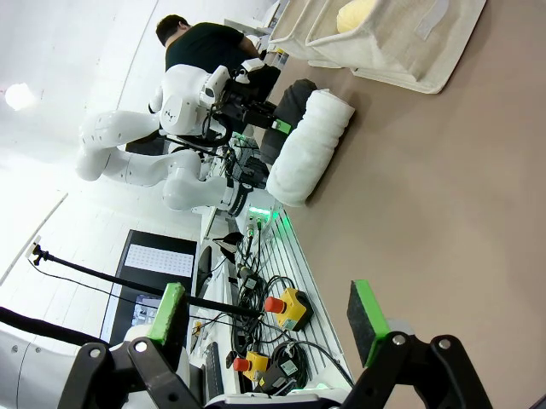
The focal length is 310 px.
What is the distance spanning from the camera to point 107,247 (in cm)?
333.3

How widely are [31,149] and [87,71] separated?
5.216 feet

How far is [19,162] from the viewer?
3559mm

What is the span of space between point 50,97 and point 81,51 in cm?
88.8

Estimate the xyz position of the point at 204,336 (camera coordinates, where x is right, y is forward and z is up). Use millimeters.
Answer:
(-333, 1374, -608)

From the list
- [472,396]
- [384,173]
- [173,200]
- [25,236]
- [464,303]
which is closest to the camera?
[472,396]

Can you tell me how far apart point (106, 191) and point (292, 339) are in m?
4.288

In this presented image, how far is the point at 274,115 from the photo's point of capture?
69.5 centimetres

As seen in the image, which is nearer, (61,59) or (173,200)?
(173,200)

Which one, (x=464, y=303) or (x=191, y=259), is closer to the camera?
(x=464, y=303)

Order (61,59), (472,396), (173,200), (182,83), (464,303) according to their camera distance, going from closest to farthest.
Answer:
(472,396), (464,303), (182,83), (173,200), (61,59)

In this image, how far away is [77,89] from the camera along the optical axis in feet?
12.354

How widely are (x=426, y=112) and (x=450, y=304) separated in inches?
9.27

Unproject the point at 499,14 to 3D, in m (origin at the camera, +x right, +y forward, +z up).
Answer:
(0.268, 0.237, 0.233)

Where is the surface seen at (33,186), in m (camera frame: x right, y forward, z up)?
(-3.400, 3.413, 0.350)

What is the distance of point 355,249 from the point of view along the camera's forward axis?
0.406 meters

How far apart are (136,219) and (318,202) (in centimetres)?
404.0

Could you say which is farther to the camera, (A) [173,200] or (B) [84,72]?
(B) [84,72]

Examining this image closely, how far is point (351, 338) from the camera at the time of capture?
1.150ft

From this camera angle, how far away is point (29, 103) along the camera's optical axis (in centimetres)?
359.5

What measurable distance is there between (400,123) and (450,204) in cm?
15.8

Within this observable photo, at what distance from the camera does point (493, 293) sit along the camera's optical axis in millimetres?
205

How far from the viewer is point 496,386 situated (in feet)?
0.549
